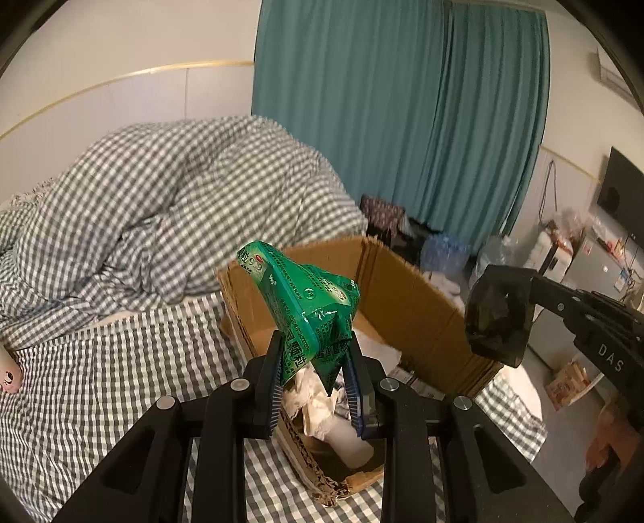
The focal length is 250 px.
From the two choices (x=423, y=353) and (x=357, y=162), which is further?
(x=357, y=162)

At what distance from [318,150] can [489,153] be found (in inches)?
52.42

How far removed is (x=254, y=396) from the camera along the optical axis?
7.5cm

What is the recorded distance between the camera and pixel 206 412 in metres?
0.06

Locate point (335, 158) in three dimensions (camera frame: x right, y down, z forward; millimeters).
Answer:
(152, -781, 1525)

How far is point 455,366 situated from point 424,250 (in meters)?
1.54

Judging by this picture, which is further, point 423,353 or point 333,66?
point 333,66

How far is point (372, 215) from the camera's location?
186.3 cm

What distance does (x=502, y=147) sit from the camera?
128.2 centimetres

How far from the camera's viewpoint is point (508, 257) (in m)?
1.24

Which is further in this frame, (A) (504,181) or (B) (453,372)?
(A) (504,181)

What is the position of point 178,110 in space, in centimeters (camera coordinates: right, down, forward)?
(-62.2, -76.4, 83.6)

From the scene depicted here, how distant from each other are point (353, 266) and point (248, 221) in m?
0.20

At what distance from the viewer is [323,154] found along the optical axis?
4.781 feet

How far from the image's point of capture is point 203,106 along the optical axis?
0.89 metres

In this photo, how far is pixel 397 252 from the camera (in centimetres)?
171.5

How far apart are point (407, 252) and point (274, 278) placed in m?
1.77
